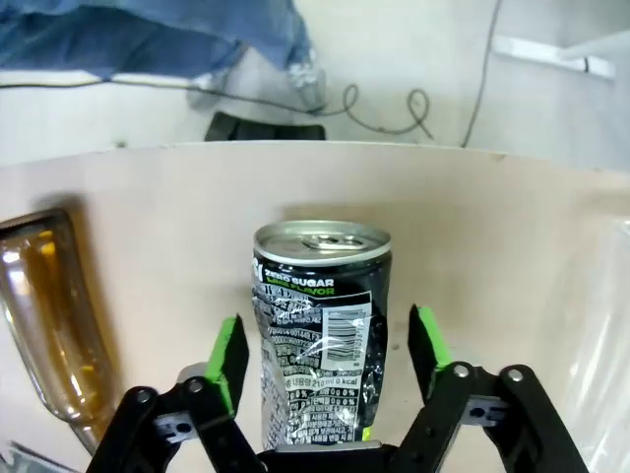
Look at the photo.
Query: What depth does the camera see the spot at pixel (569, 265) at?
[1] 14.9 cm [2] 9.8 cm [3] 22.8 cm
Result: 1
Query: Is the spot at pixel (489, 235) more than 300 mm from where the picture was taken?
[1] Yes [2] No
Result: 2
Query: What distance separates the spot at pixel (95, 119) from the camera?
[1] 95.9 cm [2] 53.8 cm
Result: 1
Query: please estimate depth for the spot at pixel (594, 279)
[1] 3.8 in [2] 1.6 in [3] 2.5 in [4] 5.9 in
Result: 4
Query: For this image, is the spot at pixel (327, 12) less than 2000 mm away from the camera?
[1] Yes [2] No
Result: 1
